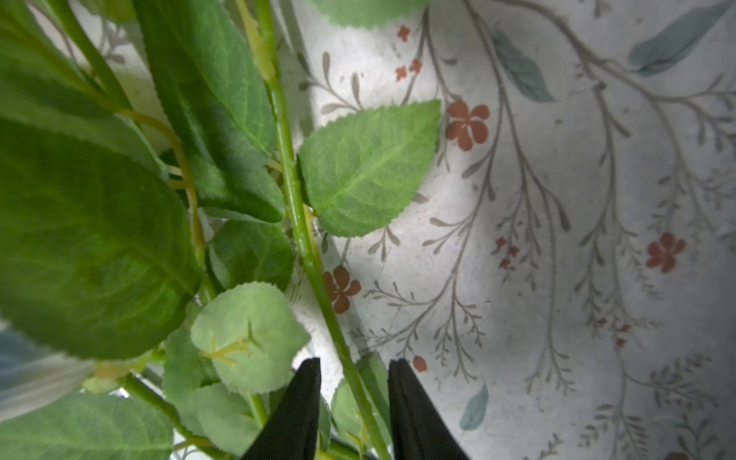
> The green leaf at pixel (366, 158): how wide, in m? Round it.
0.04m.
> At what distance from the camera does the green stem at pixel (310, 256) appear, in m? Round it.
0.09m.
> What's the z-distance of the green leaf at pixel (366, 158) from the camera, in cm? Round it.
8cm.
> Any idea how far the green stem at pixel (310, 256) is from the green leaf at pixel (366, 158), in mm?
37mm.
